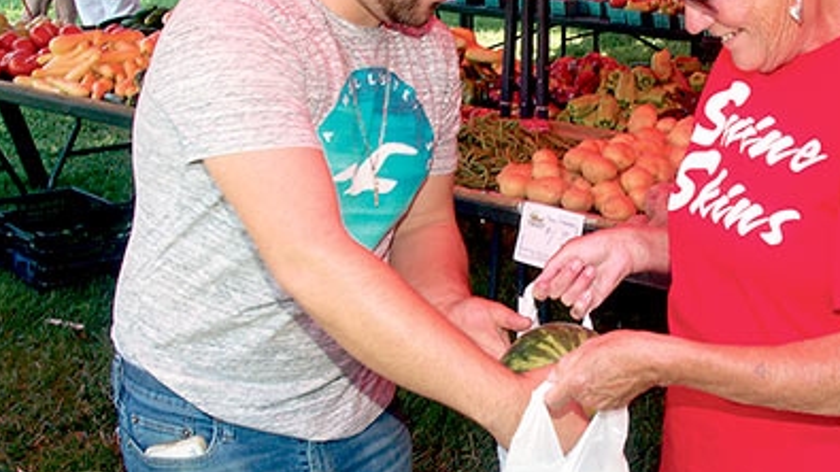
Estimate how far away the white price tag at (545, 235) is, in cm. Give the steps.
Edge pixels: (519, 221), (583, 233)
Physical span ~ 23.2 cm
Span in pixels = sqrt((583 - 519)**2 + (233 - 221)**2) = 65 px
Focal length ~ 1150 px
Depth = focal length * physical span / span in pixels = 1150 * 23.2 / 65 = 410.5 cm
